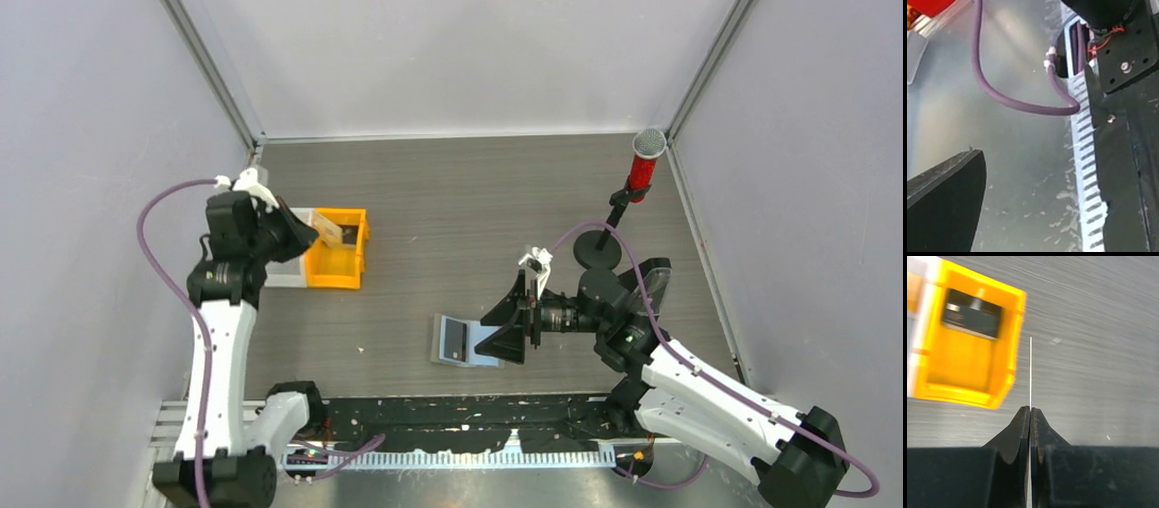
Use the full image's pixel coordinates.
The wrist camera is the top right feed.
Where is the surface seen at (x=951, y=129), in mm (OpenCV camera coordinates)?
(-106, 5, 686)

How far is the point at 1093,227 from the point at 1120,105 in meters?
0.118

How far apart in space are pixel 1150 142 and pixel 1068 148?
0.327 feet

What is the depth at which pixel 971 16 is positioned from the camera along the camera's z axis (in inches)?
31.37

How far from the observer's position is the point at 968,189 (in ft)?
0.468

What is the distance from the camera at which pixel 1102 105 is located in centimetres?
47.6

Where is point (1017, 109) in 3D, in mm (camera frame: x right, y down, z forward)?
(-15, -19, 561)

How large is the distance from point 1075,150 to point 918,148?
321mm

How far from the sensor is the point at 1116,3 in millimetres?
473

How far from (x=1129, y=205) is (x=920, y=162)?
1.256ft

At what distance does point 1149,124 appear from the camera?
0.425 metres

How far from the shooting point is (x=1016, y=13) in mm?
693

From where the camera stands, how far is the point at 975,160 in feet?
0.490

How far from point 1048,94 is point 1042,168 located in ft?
0.297

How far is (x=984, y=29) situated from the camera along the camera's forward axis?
0.746m

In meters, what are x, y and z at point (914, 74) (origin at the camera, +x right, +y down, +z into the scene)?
(-0.193, -0.086, 0.857)

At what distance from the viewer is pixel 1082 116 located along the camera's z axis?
1.620 ft

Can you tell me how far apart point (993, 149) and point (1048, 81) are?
0.103 meters
